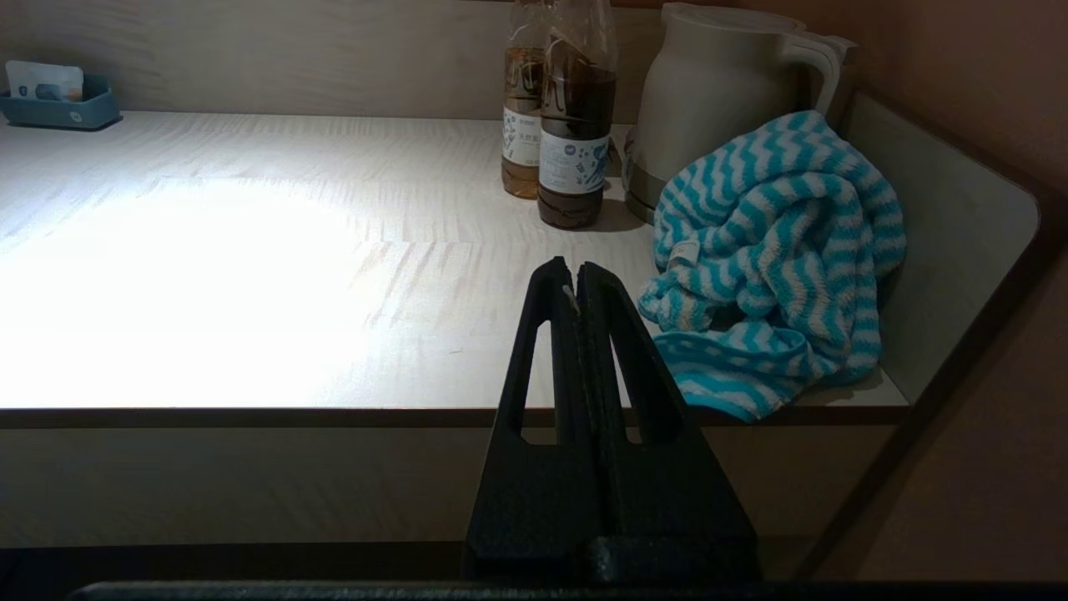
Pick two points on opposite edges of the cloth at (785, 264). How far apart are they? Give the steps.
True size: about 17.6 cm
Opposite edges: (659, 326), (899, 208)
Apparent size = sqrt((899 - 659)^2 + (326 - 208)^2) = 267 px
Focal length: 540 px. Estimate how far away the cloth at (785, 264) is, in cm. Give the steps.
Depth = focal length * true size / apparent size = 540 * 17.6 / 267 = 35.6 cm
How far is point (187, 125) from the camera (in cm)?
69.7
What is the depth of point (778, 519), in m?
0.449
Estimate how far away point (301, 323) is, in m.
0.405
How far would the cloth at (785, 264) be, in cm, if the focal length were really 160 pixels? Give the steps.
Depth = focal length * true size / apparent size = 160 * 17.6 / 267 = 10.5 cm
